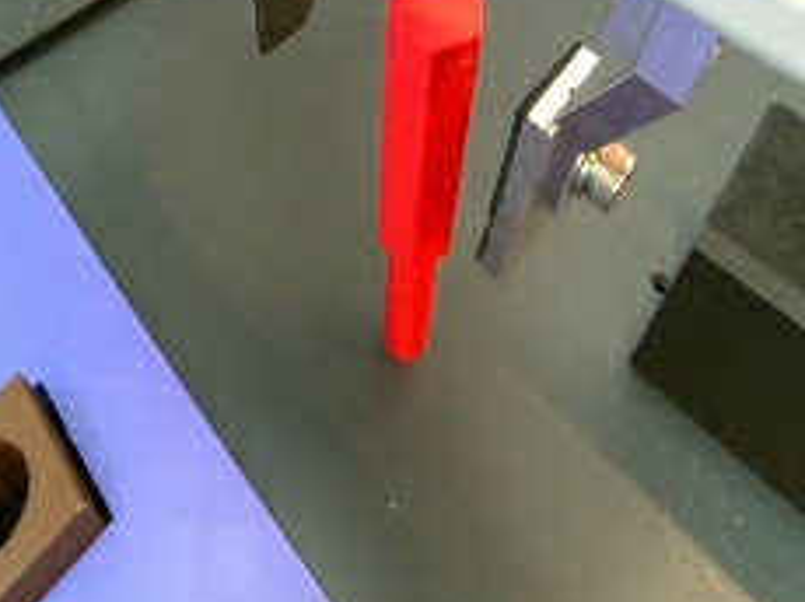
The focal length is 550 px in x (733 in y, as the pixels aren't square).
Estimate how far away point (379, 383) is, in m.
0.18
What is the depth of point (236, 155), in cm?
23.6
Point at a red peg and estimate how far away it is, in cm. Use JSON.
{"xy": [432, 47], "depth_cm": 10.9}
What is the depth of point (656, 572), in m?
0.15
